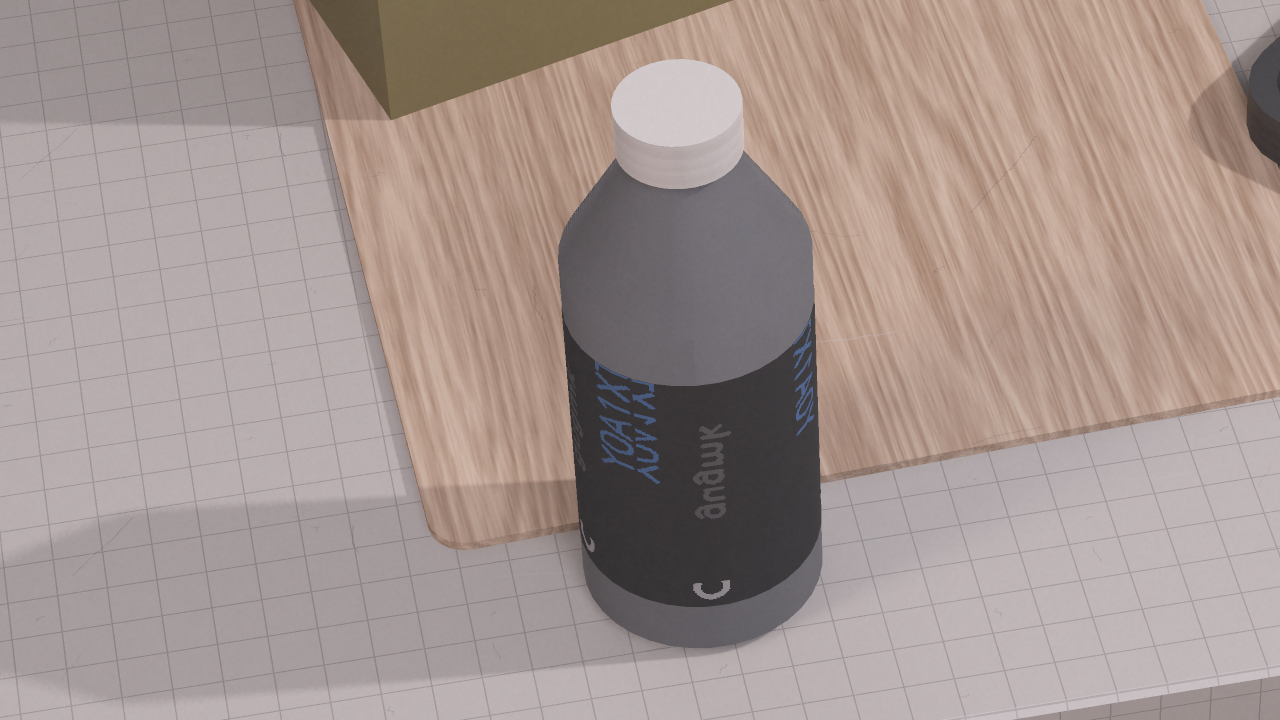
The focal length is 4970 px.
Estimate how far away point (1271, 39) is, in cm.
137.3
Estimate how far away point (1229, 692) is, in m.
1.21
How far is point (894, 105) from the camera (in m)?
1.36
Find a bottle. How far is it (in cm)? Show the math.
Position in the image: (692, 371)
Edge pixels: (566, 358), (815, 348)
Size in the image = √((815 - 566)² + (358 - 348)²) = 249 px
Physical size ≈ 5.9 cm
Distance from the camera = focal length × physical size / size in the image = 4970 × 5.9 / 249 = 117.8 cm
